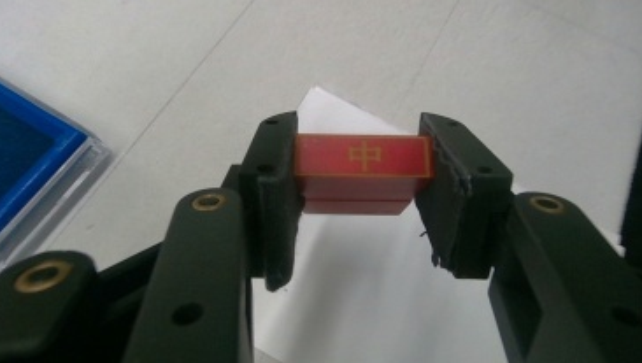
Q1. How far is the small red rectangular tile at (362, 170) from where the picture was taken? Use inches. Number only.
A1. 3.9

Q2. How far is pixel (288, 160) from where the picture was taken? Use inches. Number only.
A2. 3.5

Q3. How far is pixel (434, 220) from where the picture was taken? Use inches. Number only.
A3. 3.9

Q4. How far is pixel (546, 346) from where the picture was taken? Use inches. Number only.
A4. 2.4

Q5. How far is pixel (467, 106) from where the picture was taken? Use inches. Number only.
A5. 6.9

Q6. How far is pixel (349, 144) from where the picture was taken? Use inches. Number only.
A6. 4.0

